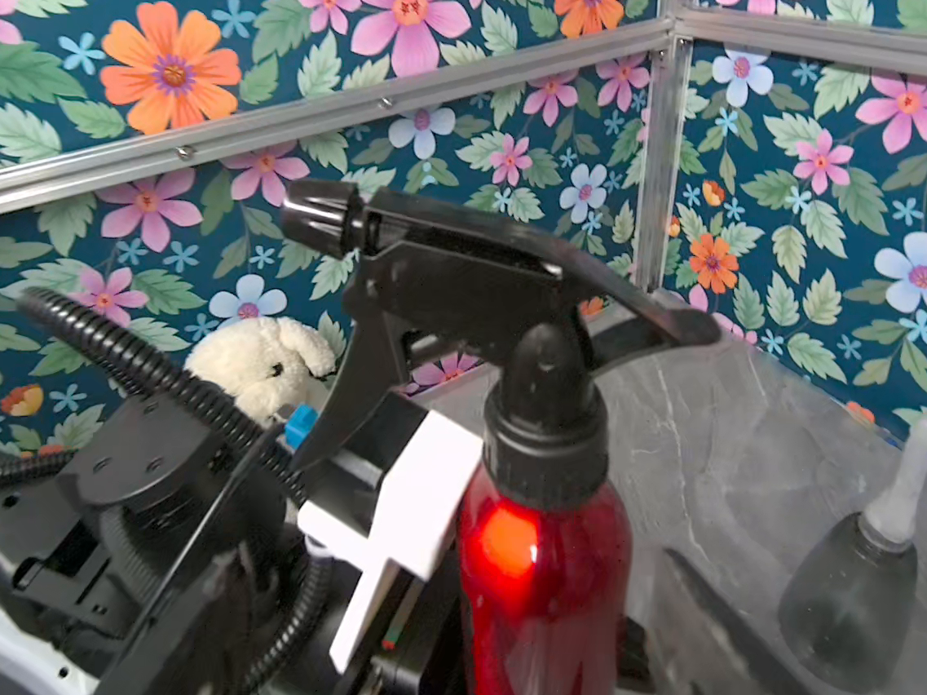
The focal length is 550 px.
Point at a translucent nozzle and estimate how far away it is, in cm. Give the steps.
Location: (902, 479)
Edge pixels: (884, 538), (916, 424)
Apparent span = sqrt((916 - 884)**2 + (538 - 424)**2) = 118 px
Real span ~ 8.0 cm
Distance = focal length * real span / apparent span = 550 * 8.0 / 118 = 37.3 cm
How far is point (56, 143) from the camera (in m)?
0.49
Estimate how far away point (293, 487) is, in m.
0.18
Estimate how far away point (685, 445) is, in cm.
65.9
